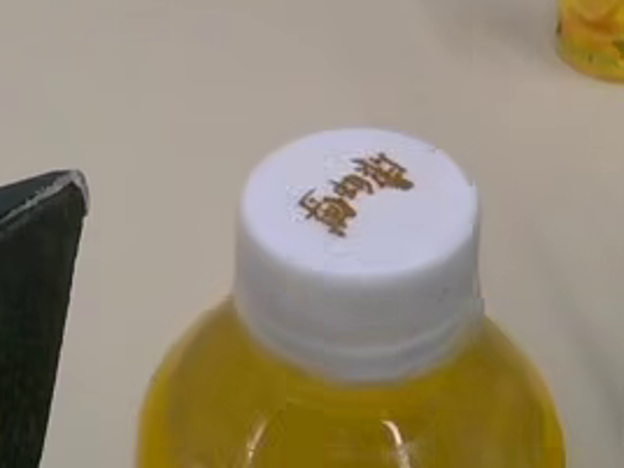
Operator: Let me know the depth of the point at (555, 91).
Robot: 16.3 inches
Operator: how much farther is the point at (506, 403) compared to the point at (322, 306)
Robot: 1.1 inches
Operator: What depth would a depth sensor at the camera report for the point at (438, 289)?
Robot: 4.5 inches
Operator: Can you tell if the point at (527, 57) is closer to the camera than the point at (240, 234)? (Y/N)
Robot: N
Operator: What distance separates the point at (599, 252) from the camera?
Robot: 13.1 inches
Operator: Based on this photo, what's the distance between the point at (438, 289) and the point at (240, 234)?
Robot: 1.0 inches
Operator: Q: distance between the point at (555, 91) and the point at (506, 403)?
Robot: 11.8 inches
